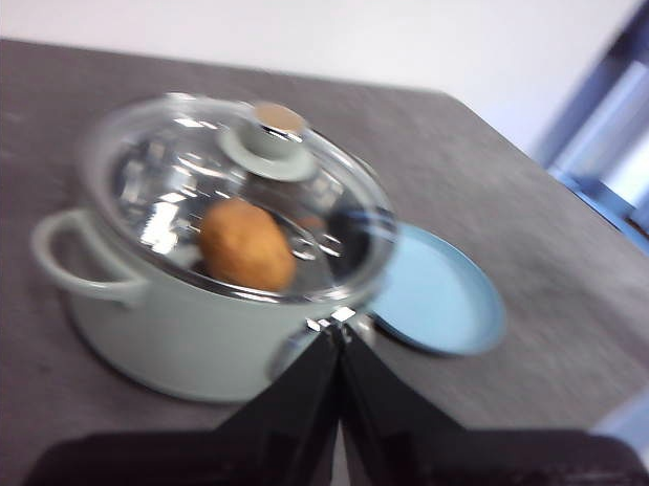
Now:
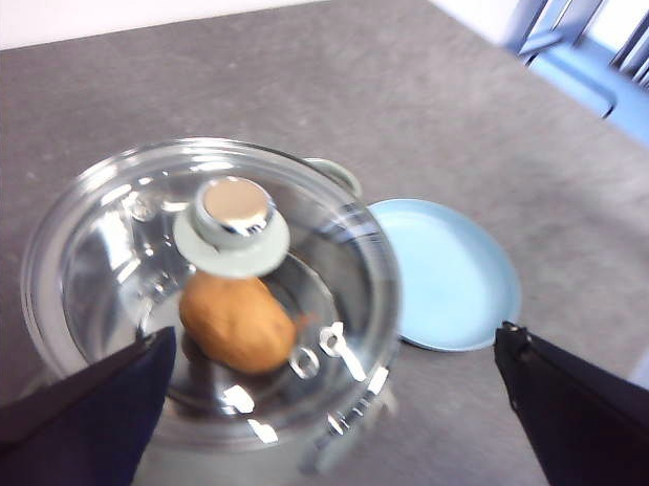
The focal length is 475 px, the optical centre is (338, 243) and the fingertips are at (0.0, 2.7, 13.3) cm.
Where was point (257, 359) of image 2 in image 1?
[255, 274]
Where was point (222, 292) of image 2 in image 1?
[241, 217]
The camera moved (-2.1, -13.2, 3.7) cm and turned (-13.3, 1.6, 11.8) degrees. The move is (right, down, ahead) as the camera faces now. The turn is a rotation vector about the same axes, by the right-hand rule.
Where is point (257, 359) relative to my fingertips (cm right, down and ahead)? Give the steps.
Match in image 1: (255, 274)
Lens distortion: small
Corrected for the turn = (255, 274) rotated by (13.3, -1.6, -11.8) degrees = (237, 182)
Disparity in y = 182 − 359 = -177 px
Pixels from centre = 182 − 243 = -61 px
Depth = (focal length × move down − pixels from centre × move ahead) ÷ disparity = (475 × (-13.2) − (-61) × 3.7) ÷ (-177) = (-6270 − (-225.7)) ÷ (-177) = -6044.3 ÷ (-177) = 34.1 cm
Right of the camera = (x − centre x) × depth ÷ focal length = (257 − 338) × 34.1 ÷ 475 = -5.8 cm
Down from the camera = (y − centre y) × depth ÷ focal length = (359 − 243) × 34.1 ÷ 475 = 8.3 cm
From the fingertips = (right, down, depth) − fingertips = (-5.8, 8.3, 34.1) − (0.0, 2.7, 13.3) = (-5.8, 5.6, 20.8) cm
Between the fingers? no
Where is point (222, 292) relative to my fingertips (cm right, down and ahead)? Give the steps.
Match in image 1: (241, 217)
Lens distortion: small
Corrected for the turn = (241, 217) rotated by (13.3, -1.6, -11.8) degrees = (208, 126)
Disparity in y = 126 − 292 = -166 px
Pixels from centre = 126 − 243 = -117 px
Depth = (focal length × move down − pixels from centre × move ahead) ÷ disparity = (475 × (-13.2) − (-117) × 3.7) ÷ (-166) = (-6270 − (-432.9)) ÷ (-166) = -5837.1 ÷ (-166) = 35.2 cm
Right of the camera = (x − centre x) × depth ÷ focal length = (222 − 338) × 35.2 ÷ 475 = -8.6 cm
Down from the camera = (y − centre y) × depth ÷ focal length = (292 − 243) × 35.2 ÷ 475 = 3.6 cm
From the fingertips = (right, down, depth) − fingertips = (-8.6, 3.6, 35.2) − (0.0, 2.7, 13.3) = (-8.6, 0.9, 21.9) cm
Between the fingers? no
